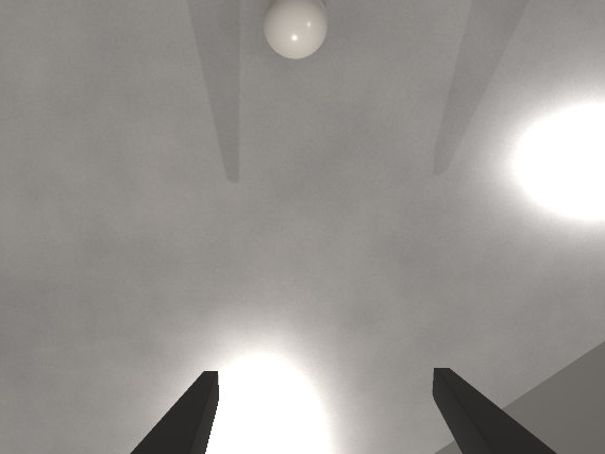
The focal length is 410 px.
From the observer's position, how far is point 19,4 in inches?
5.25

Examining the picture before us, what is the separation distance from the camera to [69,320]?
0.162m

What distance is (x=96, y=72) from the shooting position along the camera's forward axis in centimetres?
14.0

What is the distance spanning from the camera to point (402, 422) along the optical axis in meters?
0.183

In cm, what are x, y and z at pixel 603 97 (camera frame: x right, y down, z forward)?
(11.0, -4.7, 15.1)

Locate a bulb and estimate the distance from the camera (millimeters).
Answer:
(295, 14), 120 millimeters

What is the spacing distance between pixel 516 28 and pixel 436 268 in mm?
91

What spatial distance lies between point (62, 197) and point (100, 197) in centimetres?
1.4

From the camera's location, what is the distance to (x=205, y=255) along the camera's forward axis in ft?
0.520

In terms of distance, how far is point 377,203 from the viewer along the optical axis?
0.515 feet

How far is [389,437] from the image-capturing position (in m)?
0.184

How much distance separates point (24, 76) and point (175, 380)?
12.8cm

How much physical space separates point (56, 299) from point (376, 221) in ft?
0.423

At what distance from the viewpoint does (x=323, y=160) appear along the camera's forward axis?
0.497 ft

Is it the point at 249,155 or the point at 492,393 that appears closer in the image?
the point at 249,155

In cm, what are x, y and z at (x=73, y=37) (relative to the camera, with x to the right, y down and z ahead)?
(-7.7, -6.4, 13.7)
